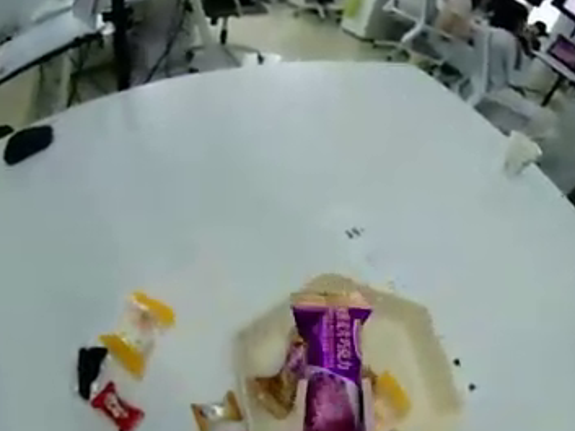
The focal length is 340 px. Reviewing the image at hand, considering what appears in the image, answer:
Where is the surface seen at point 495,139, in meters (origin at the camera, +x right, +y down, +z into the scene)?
(0.483, -0.207, 0.706)

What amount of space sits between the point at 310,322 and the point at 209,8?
227.0 centimetres

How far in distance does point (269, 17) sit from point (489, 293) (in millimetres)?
4002

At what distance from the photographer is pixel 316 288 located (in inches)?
12.90

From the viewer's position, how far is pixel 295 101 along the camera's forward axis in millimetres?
626

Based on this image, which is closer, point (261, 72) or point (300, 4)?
point (261, 72)

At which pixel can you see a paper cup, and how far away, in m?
[520,152], 0.571 m

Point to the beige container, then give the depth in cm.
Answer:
(424, 358), 30.2 cm

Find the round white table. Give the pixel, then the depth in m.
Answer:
(215, 192), 0.435 m

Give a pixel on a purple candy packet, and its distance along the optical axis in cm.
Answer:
(331,352), 12.5 cm

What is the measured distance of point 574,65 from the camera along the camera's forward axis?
1658 millimetres

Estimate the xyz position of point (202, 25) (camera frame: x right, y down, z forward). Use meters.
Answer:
(-0.557, -1.217, 1.897)

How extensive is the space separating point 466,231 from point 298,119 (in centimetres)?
33.0

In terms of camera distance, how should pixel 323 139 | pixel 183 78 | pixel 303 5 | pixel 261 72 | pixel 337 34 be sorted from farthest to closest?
pixel 303 5 > pixel 337 34 > pixel 261 72 > pixel 183 78 > pixel 323 139

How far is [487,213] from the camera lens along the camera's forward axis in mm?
499

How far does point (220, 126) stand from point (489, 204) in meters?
0.464

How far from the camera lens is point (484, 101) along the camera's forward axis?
1.544 meters

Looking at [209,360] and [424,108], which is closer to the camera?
[209,360]

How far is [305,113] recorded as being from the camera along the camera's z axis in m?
0.600

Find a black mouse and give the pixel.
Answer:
[28,143]

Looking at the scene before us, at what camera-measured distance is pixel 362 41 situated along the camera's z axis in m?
3.389

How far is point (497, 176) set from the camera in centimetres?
58.9
